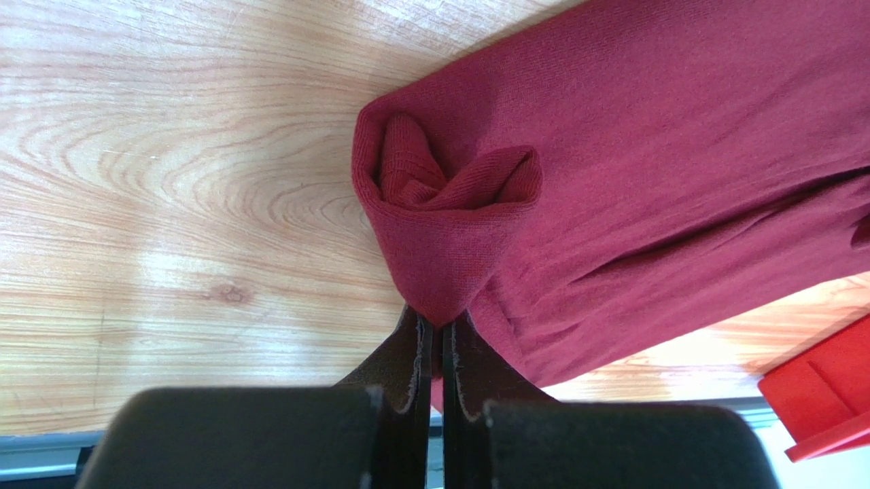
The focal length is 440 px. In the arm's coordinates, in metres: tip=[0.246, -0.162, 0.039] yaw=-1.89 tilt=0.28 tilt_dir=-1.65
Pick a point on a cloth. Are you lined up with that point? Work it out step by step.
Cloth: pixel (612, 177)
Where the gripper would land: (418, 242)
Gap right in the picture ≈ 0.077 m
Gap up in the picture ≈ 0.017 m
Picture right, in the arm's axes = (cos(yaw), sin(yaw)) = (cos(-1.89), sin(-1.89)) = (-0.314, -0.949)
Picture up, in the arm's axes = (-sin(yaw), cos(yaw)) = (0.949, -0.314)
Move = gap right × picture right + gap up × picture up = 0.077 × (-0.314, -0.949) + 0.017 × (0.949, -0.314) = (-0.008, -0.078) m
Goal = tip + move = (0.246, -0.162) + (-0.008, -0.078) = (0.238, -0.240) m
Length of the move = √((-0.008)² + (-0.078)²) = 0.078 m
Lined up (within 0.02 m)? 0.078 ≥ 0.02, so no
